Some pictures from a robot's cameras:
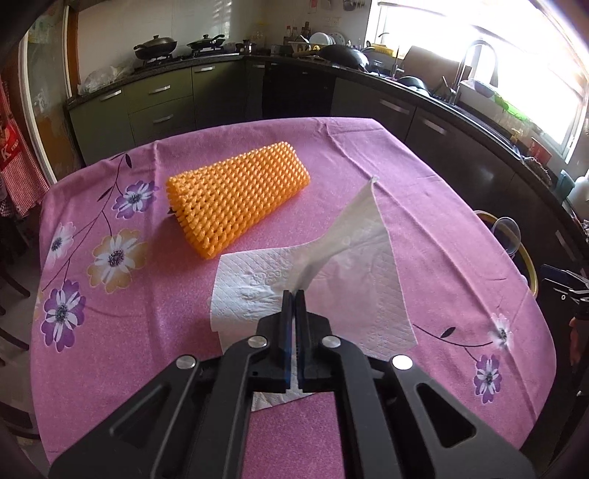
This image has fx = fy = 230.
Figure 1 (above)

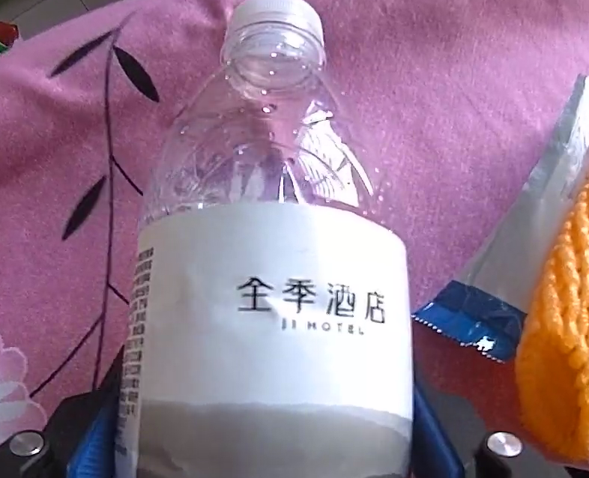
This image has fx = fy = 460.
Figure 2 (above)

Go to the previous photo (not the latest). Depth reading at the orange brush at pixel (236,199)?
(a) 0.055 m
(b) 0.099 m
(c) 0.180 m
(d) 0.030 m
(c)

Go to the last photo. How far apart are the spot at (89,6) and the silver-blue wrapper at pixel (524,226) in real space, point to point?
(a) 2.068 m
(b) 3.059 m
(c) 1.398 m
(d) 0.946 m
(c)

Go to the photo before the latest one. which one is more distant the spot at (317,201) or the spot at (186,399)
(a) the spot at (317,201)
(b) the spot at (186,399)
(a)

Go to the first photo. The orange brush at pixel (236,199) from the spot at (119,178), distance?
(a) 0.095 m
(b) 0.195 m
(b)

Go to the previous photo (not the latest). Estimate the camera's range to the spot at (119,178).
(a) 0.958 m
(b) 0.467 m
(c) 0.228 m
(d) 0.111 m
(c)

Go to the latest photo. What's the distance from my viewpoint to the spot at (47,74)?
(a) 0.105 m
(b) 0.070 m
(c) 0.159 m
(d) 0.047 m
(c)

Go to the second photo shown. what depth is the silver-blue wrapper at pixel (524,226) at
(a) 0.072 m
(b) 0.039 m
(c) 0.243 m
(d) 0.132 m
(d)

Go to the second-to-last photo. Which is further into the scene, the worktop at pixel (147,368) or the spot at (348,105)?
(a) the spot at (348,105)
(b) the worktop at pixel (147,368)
(a)

